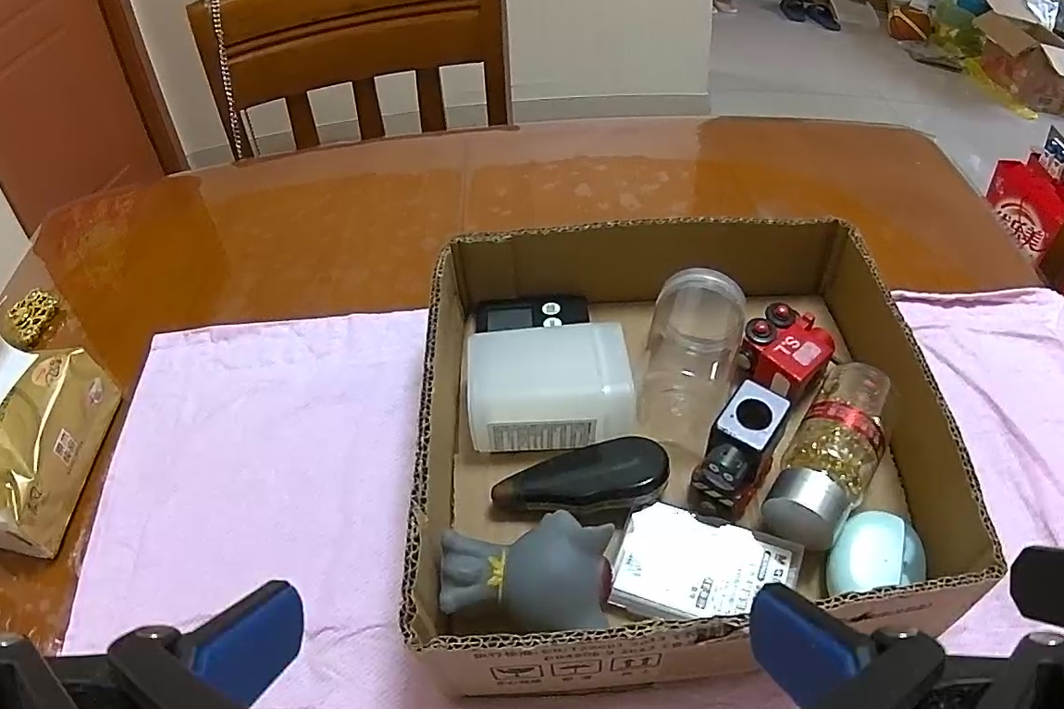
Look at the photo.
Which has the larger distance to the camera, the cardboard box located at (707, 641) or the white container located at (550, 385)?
white container
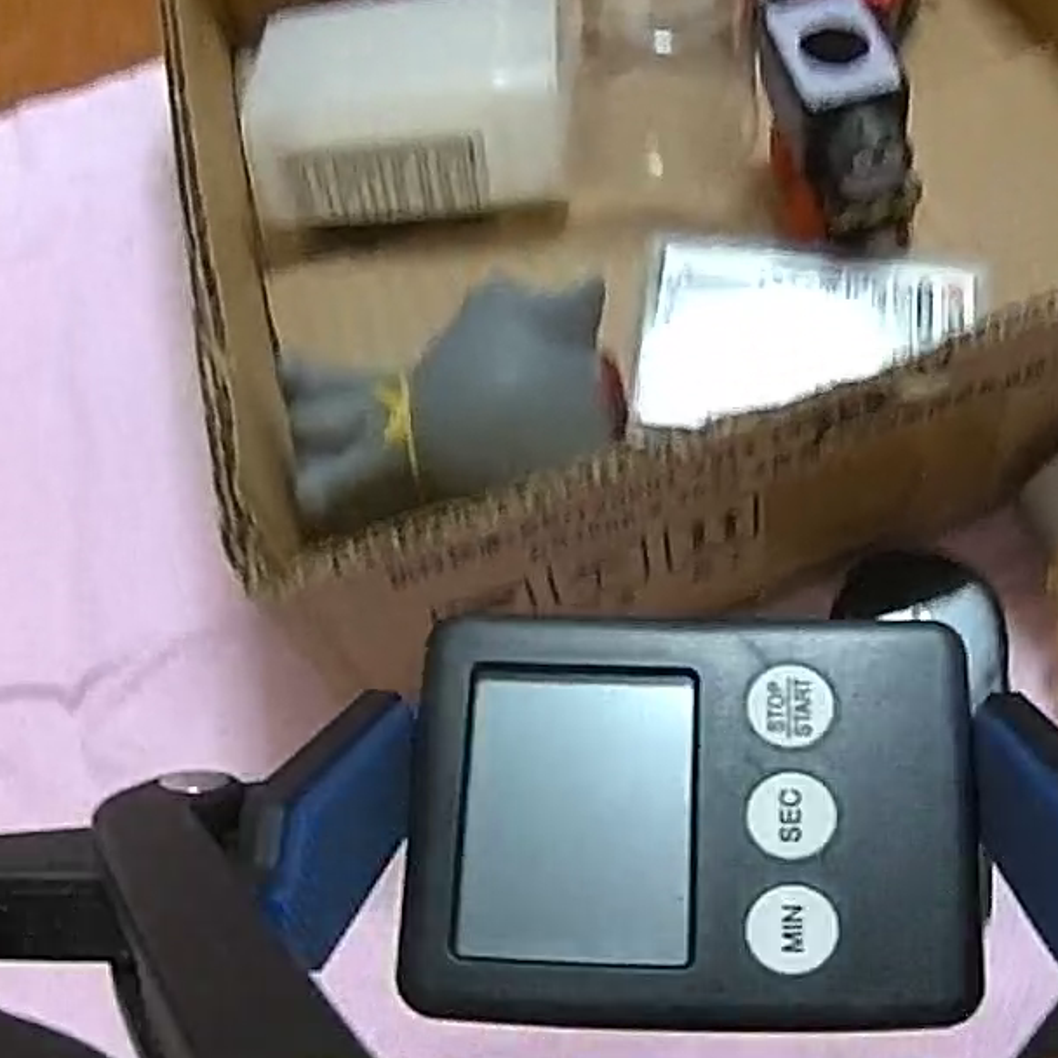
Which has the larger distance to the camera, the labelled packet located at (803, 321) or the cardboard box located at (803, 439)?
labelled packet
